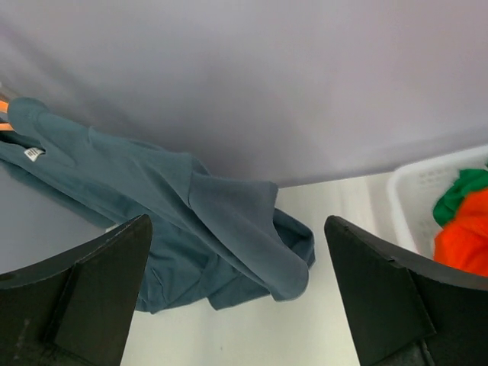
Depth estimate for the basket at [419, 183], please. Give it in centimeters. Just the number.
40.6
is the basket at [419, 183] on the gripper's right side
Yes or no?
Yes.
